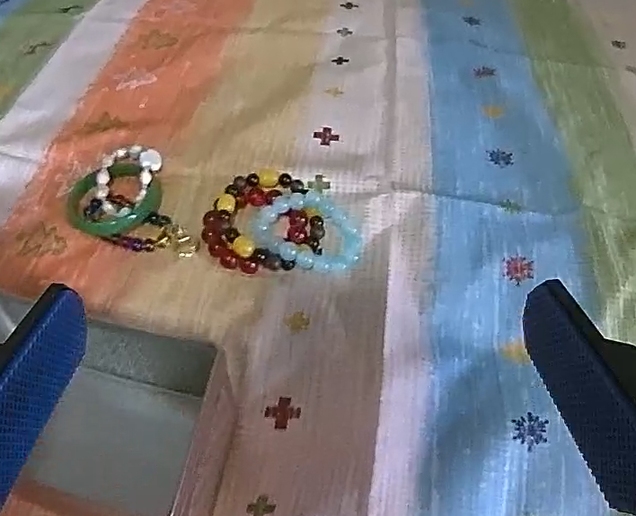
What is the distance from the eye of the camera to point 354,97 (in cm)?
47.0

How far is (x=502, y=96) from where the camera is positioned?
0.483 meters

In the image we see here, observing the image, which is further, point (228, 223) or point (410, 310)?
point (228, 223)

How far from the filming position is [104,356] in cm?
28.8

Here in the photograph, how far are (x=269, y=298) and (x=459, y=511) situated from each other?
17.3cm

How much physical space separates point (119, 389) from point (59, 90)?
32.3cm

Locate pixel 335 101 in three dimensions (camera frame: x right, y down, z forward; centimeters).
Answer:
(1.5, -13.6, 46.8)

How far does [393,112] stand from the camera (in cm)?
46.0

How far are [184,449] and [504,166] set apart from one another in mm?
317

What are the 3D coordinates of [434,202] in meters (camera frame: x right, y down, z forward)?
(0.084, -0.039, 0.393)

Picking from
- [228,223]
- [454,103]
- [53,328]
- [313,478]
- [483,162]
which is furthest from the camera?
[454,103]

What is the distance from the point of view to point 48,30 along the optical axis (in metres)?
0.544

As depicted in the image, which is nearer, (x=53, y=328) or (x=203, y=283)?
(x=53, y=328)

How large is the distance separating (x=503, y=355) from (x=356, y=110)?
0.246 m

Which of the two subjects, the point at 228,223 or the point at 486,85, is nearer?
the point at 228,223

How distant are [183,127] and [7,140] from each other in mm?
164

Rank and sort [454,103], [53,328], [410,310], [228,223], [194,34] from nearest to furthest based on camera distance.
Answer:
[53,328] < [410,310] < [228,223] < [454,103] < [194,34]

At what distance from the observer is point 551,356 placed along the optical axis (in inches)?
4.19

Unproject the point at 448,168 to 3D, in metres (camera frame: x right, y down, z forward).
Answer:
(0.102, -0.068, 0.420)

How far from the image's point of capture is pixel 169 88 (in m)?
0.483

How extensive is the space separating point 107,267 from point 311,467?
19.3cm

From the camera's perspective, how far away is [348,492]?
25.9cm

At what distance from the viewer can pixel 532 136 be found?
1.469 feet
